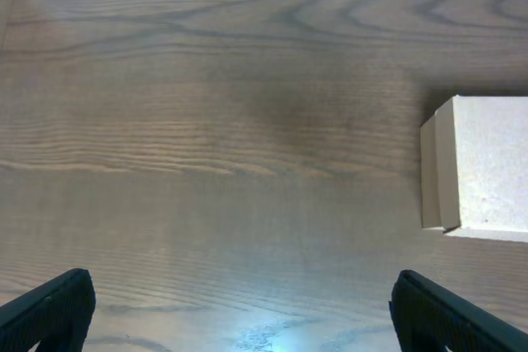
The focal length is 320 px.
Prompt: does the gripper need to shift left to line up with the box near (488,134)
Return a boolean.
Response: false

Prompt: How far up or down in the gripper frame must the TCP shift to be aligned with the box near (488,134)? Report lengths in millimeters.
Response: down by 33 millimeters

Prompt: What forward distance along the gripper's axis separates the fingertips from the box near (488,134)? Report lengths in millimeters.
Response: 232 millimeters

